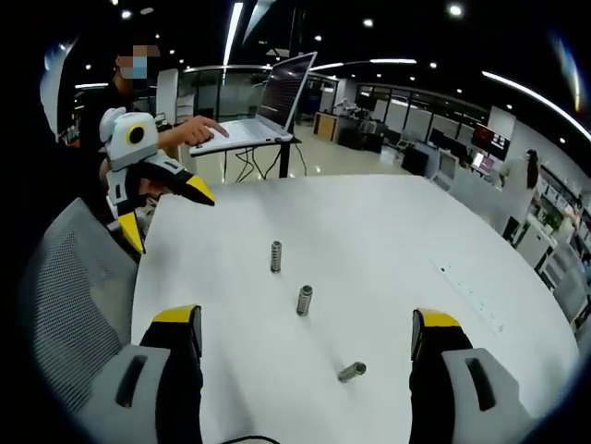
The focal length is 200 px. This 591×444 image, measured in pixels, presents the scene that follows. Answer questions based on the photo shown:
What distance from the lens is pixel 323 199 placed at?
0.533m

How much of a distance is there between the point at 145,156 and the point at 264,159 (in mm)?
2974

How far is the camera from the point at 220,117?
4.660 metres

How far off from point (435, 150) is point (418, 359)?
181.47 inches

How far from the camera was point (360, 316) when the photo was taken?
257 millimetres

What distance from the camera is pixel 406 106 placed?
441.5cm

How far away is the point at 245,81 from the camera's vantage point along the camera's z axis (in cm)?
431.0

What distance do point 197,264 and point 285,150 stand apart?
54.1cm

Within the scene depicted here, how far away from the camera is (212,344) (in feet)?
0.637

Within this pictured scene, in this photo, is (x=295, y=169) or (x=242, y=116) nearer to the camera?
(x=295, y=169)

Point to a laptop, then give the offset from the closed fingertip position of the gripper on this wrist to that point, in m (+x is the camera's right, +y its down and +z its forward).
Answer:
(277, 92), offset (-0.086, -0.482, 0.385)

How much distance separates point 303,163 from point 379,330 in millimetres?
3045

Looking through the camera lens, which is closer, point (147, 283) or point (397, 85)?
point (147, 283)

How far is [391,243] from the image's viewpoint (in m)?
0.408

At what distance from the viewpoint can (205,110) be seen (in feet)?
14.344

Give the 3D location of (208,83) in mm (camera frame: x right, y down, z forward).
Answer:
(-2689, -4025, 3951)

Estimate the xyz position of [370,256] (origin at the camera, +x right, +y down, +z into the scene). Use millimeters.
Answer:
(132, 59, 366)

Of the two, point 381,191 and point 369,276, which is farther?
point 381,191
